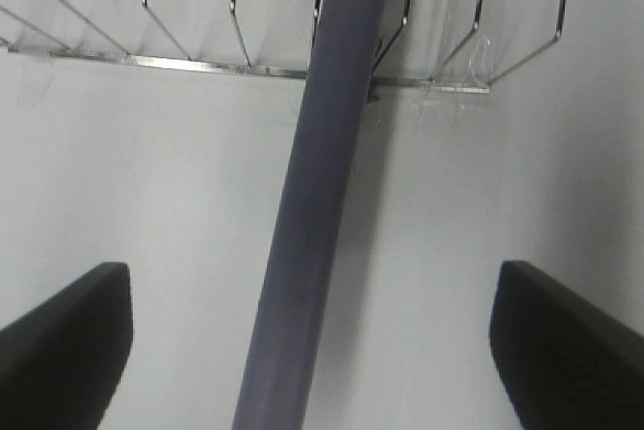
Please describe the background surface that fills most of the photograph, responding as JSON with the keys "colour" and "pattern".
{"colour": "light grey", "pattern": "plain"}
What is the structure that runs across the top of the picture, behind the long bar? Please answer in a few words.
A metal wire rack
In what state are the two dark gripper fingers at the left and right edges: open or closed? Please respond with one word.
Open
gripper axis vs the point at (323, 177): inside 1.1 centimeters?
no
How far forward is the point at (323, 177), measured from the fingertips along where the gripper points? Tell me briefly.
About 12 centimeters, forward only.
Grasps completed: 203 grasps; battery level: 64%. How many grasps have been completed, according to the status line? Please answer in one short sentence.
A total of 203 grasps have been completed.
